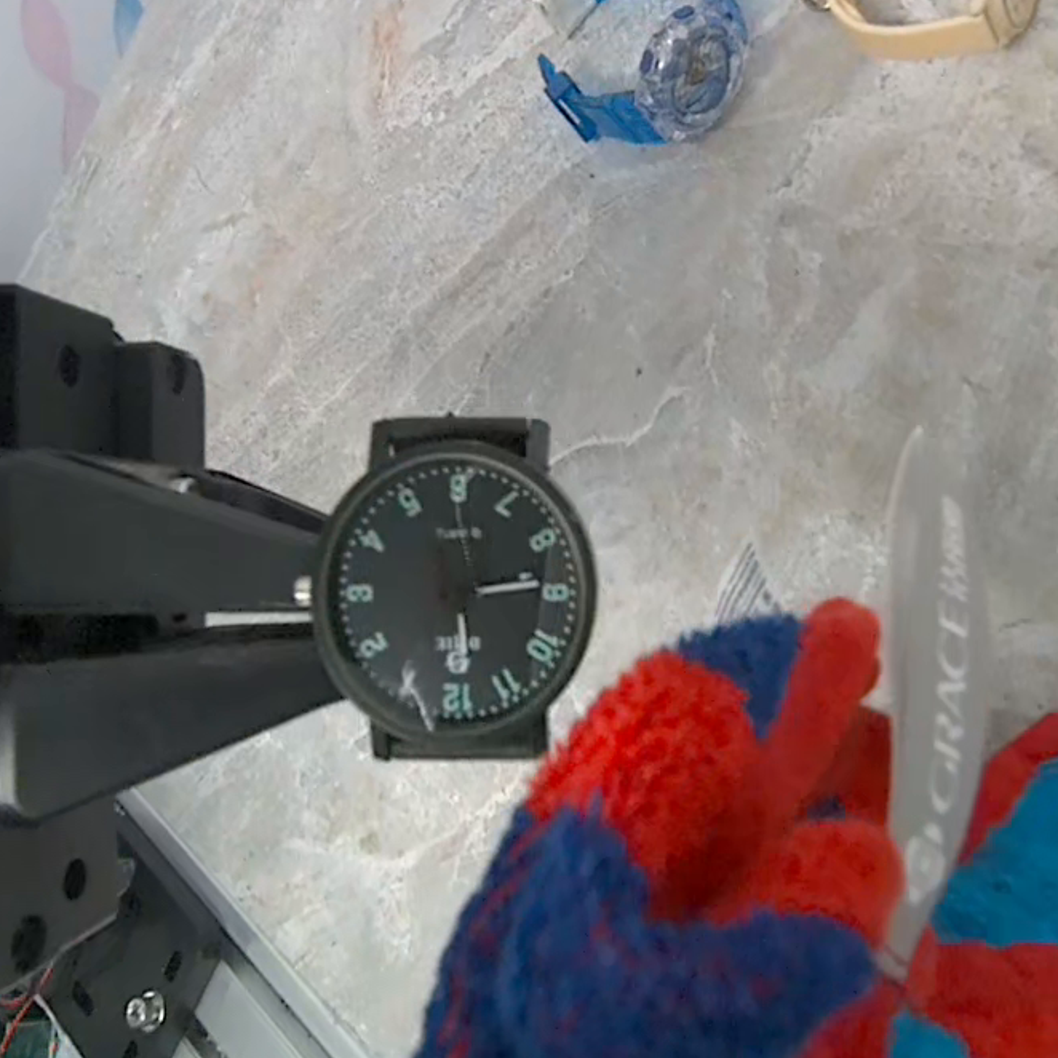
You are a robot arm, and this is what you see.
Teleop here, how wide is the black watch so I can set the jaws (meters)?
0.039 meters
Checking: how far is the black watch from my camera right now (meters)?
0.150 meters
